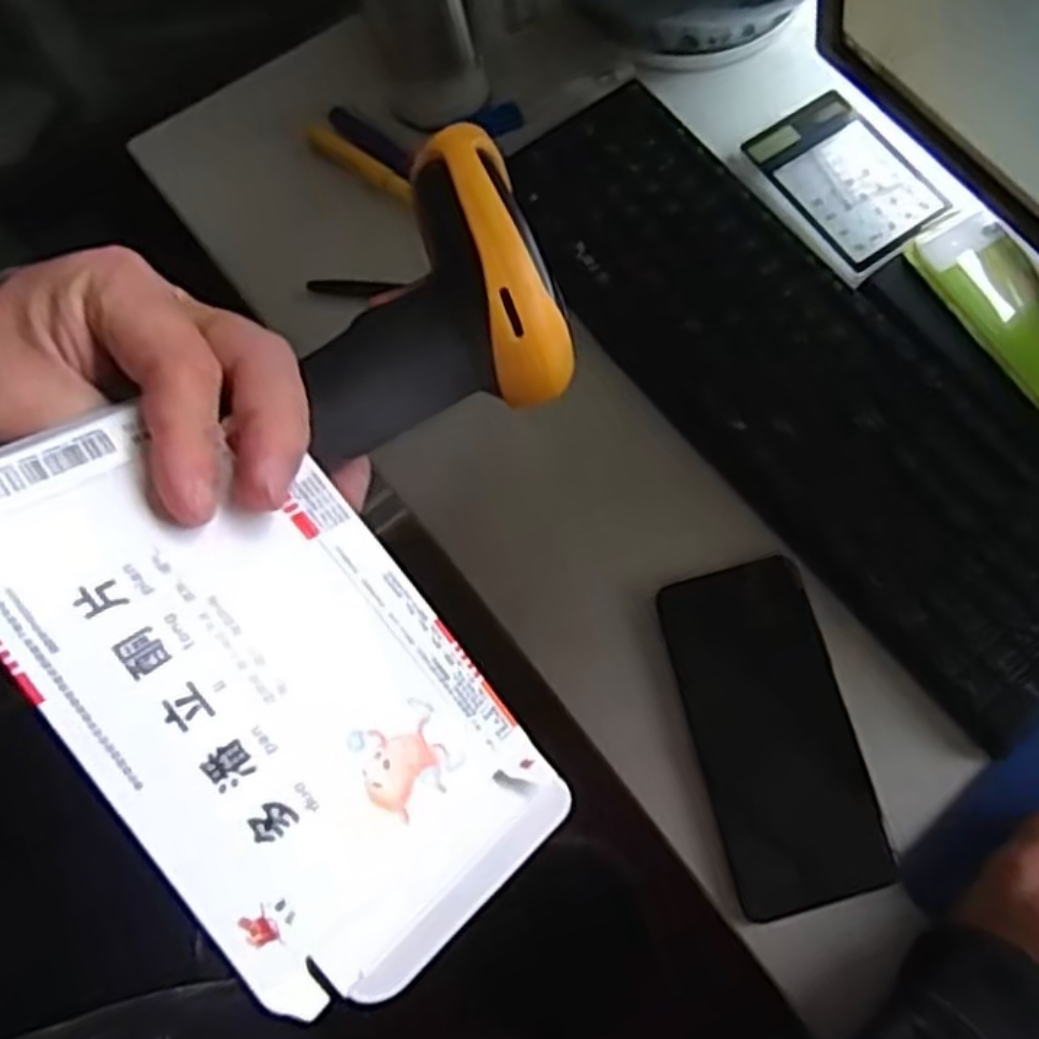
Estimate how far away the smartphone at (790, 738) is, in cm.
45.9
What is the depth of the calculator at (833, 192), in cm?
57.4
